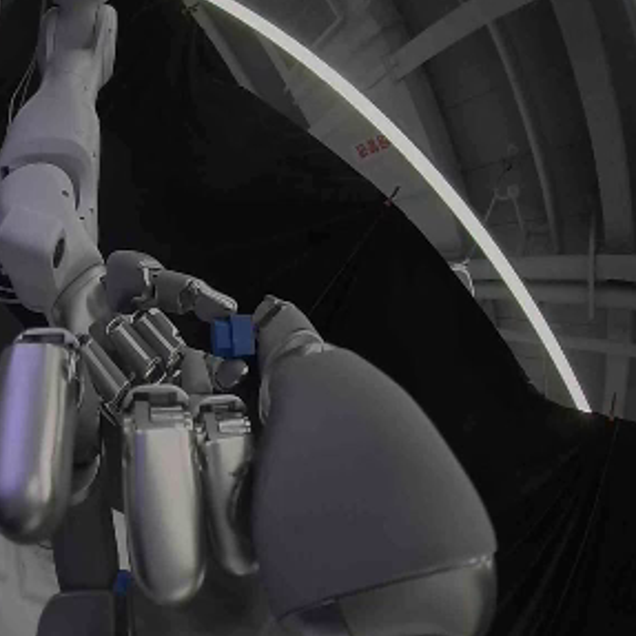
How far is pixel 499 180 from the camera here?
2.594 metres

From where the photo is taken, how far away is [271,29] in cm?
143.4

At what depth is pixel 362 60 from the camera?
2.083 meters

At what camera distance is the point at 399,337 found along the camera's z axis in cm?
107.6

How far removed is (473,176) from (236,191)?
108.05 inches

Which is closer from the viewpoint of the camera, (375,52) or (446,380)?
(446,380)

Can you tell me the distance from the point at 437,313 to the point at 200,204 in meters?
0.942

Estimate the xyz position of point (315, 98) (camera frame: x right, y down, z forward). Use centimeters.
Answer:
(2.1, -168.5, 262.3)

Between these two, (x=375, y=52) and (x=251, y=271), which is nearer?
(x=251, y=271)

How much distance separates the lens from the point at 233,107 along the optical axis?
1.129m

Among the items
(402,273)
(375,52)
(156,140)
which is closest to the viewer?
(156,140)

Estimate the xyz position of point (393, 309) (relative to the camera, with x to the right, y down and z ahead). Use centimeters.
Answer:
(27.9, -2.9, 109.9)

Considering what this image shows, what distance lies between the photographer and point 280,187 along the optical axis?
111.6 cm

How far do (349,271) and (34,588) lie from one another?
1069 mm

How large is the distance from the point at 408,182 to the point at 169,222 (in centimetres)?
246.6

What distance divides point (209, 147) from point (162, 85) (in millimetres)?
293

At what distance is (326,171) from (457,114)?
7.001 ft

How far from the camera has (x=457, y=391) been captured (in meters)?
1.089

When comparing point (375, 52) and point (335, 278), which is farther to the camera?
point (375, 52)

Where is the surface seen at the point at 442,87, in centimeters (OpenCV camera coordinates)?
(119.9, -174.9, 245.3)

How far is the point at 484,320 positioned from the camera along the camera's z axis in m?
1.210

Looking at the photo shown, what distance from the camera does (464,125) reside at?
2547mm

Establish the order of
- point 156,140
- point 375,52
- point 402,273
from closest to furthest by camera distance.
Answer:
point 156,140 < point 402,273 < point 375,52
